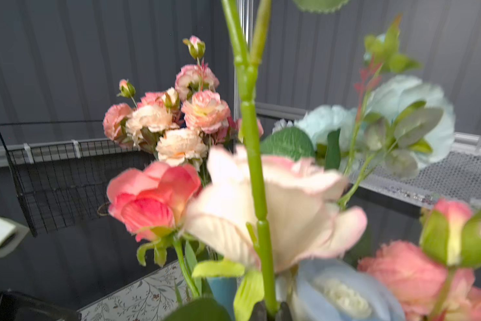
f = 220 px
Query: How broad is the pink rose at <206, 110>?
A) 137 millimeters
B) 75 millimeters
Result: B
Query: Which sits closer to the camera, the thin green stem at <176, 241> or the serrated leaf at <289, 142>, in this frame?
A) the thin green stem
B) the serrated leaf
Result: B
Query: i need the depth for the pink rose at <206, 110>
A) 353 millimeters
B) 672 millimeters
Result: A
